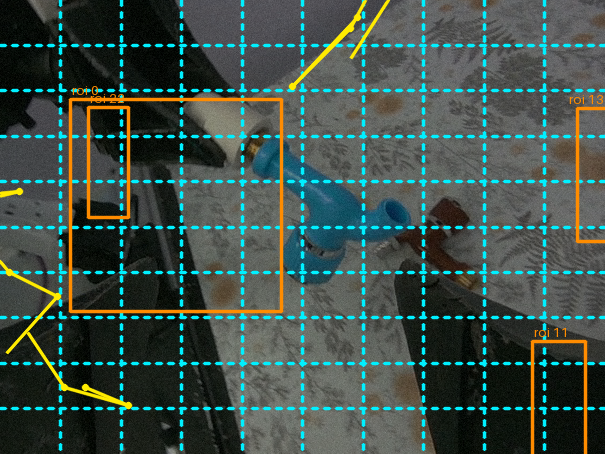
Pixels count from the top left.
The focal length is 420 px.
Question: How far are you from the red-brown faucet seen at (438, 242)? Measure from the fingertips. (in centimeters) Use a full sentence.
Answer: The distance separating the red-brown faucet seen at (438, 242) from the fingertips is 34 cm.

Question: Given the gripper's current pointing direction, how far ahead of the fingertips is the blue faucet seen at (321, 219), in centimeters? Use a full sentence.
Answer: Only counting the approach direction, the blue faucet seen at (321, 219) is forward of the fingertip plane by 8 cm.

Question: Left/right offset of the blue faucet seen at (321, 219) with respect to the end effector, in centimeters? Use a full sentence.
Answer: The lateral shift required before the jaws line up with the blue faucet seen at (321, 219) is 3 cm right.

